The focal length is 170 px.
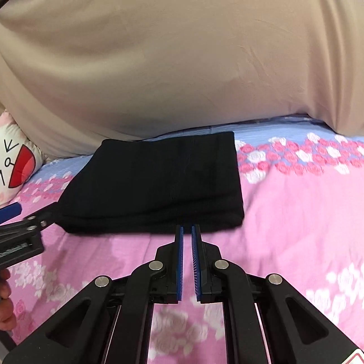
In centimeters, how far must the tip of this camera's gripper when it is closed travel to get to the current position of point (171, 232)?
9.9

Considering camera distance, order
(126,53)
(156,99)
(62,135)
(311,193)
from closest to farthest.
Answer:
(311,193)
(126,53)
(156,99)
(62,135)

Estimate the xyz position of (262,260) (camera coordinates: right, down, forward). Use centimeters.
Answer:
(9.2, 9.0, 16.8)

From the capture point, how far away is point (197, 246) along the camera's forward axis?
0.094m

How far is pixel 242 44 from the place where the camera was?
0.238 m

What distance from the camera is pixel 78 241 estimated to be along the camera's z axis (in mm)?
249

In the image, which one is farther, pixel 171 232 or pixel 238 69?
pixel 238 69

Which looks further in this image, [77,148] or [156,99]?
[77,148]

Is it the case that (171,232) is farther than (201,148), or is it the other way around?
(201,148)

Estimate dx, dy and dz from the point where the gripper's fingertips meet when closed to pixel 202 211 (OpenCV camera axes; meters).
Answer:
(0.020, -0.006, 0.071)

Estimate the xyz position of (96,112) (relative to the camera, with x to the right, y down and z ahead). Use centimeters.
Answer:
(-22.0, -18.1, 38.3)

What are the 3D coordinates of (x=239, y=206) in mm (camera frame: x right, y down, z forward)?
(69, 29, 197)

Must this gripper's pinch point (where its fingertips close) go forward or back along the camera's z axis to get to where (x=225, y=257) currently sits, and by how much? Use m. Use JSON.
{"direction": "forward", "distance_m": 0.053}

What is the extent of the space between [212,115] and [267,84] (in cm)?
15.4

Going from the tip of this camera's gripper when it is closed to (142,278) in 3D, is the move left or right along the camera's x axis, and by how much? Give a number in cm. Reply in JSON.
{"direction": "left", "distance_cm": 2.1}

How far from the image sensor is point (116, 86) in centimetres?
31.6

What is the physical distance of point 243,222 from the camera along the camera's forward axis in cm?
22.2

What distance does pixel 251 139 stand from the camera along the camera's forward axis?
1.271 feet

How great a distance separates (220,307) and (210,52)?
39.0 cm

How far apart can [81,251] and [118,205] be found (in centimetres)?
11.1

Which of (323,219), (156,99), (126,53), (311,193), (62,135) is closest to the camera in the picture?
(323,219)

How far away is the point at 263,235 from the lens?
0.196 m

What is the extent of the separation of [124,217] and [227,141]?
0.204 metres

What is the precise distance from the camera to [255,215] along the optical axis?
229 mm

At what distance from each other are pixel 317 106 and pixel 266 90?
164 mm

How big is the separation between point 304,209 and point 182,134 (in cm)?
35.2

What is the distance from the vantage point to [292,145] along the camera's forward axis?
1.113ft
